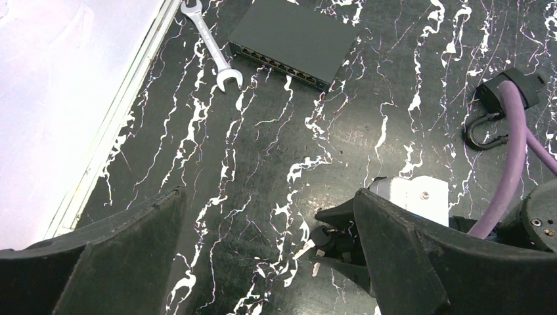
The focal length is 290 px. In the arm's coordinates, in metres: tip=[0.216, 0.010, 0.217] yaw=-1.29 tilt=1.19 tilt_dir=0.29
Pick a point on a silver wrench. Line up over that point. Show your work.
Silver wrench: pixel (226, 73)
Going straight down, the gripper lands at: (276, 227)
Gap right in the picture: about -0.069 m
Gap up in the picture: about 0.211 m
Picture right, in the arm's axes = (cos(yaw), sin(yaw)) = (cos(-1.29), sin(-1.29)) = (0.277, -0.961)
Picture up, in the arm's axes = (-sin(yaw), cos(yaw)) = (0.961, 0.277)
Move = gap right * picture right + gap up * picture up = -0.069 * (0.277, -0.961) + 0.211 * (0.961, 0.277) = (0.184, 0.125) m
Goal = tip + move = (0.216, 0.010) + (0.184, 0.125) = (0.400, 0.135) m
Distance to move = sqrt(0.184^2 + 0.125^2) = 0.222 m
Already lined up (within 0.02 m)? 0.222 >= 0.02, so no
